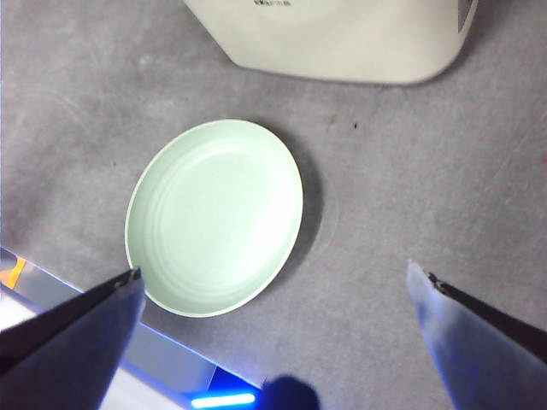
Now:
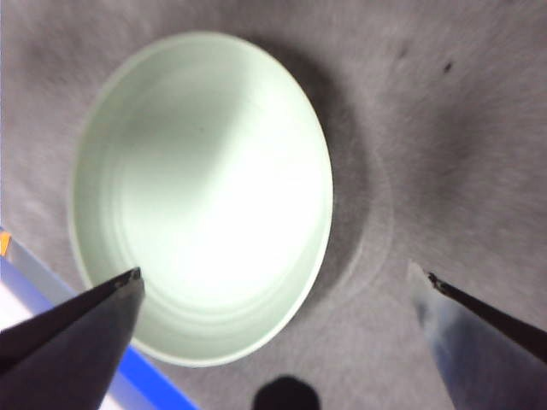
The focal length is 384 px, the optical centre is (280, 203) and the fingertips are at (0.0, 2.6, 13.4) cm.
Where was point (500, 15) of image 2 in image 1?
[377, 98]
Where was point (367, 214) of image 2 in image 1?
[323, 206]
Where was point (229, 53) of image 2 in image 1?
[237, 129]
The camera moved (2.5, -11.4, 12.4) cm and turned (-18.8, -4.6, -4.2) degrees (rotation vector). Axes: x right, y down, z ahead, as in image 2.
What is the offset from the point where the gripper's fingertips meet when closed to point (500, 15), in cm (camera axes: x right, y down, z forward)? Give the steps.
Same point in image 1: (377, 98)
Lens distortion: small
Corrected for the turn = (377, 98) rotated by (18.8, 4.6, 4.2) degrees = (444, -52)
Shift in y = -52 − 15 = -67 px
Pixels from centre = -52 − 203 = -255 px
Depth = (focal length × move down − pixels from centre × move ahead) / shift = (384 × (-11.4) − (-255) × 12.4) / (-67) = (-4377.6 − (-3162)) / (-67) = -1215.6 / (-67) = 18.1 cm
Right of the camera = (x − centre x) × depth / focal length = (500 − 280) × 18.1 / 384 = 10.4 cm
Down from the camera = (y − centre y) × depth / focal length = (15 − 203) × 18.1 / 384 = -8.9 cm
Offset = (right, down, depth) − fingertips = (10.4, -8.9, 18.1) − (0.0, 2.6, 13.4) = (10.4, -11.5, 4.7) cm
Would closing now pinch that exact spot? no
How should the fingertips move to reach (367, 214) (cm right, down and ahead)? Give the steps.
Same point in image 1: (323, 206)
Lens distortion: small
Corrected for the turn = (323, 206) rotated by (18.8, 4.6, 4.2) degrees = (362, 80)
Shift in y = 80 − 214 = -134 px
Pixels from centre = 80 − 203 = -123 px
Depth = (focal length × move down − pixels from centre × move ahead) / shift = (384 × (-11.4) − (-123) × 12.4) / (-134) = (-4377.6 − (-1525.2)) / (-134) = -2852.4 / (-134) = 21.3 cm
Right of the camera = (x − centre x) × depth / focal length = (367 − 280) × 21.3 / 384 = 4.8 cm
Down from the camera = (y − centre y) × depth / focal length = (214 − 203) × 21.3 / 384 = 0.6 cm
Offset = (right, down, depth) − fingertips = (4.8, 0.6, 21.3) − (0.0, 2.6, 13.4) = (4.8, -2.0, 7.9) cm
Would closing now pinch that exact spot? no
